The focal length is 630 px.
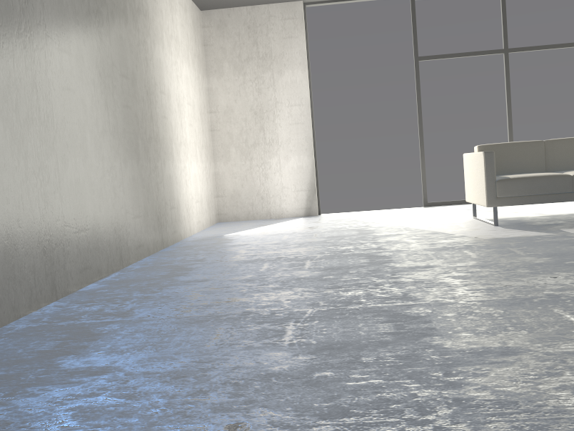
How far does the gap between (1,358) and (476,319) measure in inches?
64.4

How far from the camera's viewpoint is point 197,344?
2138 millimetres

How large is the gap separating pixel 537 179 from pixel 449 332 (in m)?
3.27

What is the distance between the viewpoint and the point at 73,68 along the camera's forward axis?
11.7 ft

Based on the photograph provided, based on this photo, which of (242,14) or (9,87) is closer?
(9,87)

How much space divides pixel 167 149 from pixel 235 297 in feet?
9.37

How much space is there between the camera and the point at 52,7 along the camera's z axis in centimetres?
333

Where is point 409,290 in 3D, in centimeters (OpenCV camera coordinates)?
(53, 33, 277)

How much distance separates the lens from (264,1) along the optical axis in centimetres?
719

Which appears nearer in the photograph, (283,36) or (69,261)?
(69,261)

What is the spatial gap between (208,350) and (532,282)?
1.49 metres

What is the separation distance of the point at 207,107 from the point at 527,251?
4.67 m

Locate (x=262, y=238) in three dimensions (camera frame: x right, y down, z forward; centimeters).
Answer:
(-21, 19, 540)

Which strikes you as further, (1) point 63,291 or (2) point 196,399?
(1) point 63,291

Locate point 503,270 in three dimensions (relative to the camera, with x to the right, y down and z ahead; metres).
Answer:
(1.05, 0.27, 3.08)

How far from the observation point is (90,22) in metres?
3.86

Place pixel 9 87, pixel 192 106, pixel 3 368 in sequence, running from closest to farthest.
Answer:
pixel 3 368, pixel 9 87, pixel 192 106

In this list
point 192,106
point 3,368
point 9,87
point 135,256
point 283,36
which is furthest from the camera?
point 283,36

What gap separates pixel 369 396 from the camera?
1550mm

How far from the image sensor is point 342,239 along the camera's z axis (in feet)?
16.1

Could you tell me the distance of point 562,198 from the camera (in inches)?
195

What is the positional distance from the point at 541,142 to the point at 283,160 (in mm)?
2982

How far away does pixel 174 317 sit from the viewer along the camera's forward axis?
2.58 m
